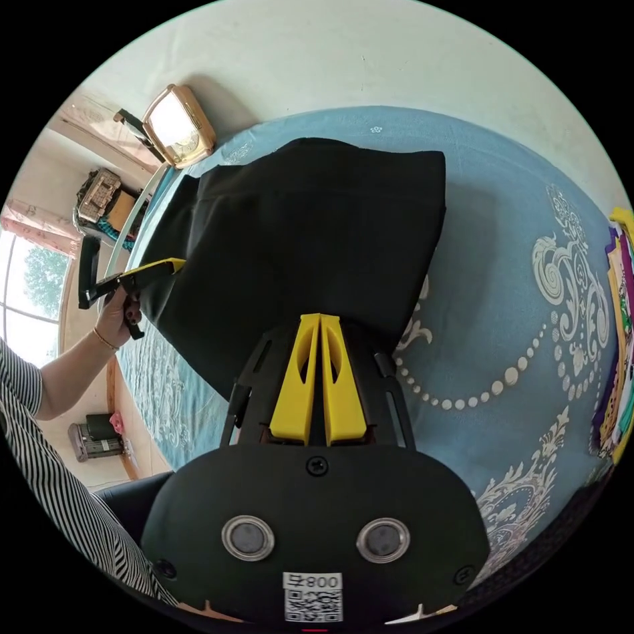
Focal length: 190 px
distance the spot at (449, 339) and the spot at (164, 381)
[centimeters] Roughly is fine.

48 cm

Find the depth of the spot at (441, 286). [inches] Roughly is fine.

6 in

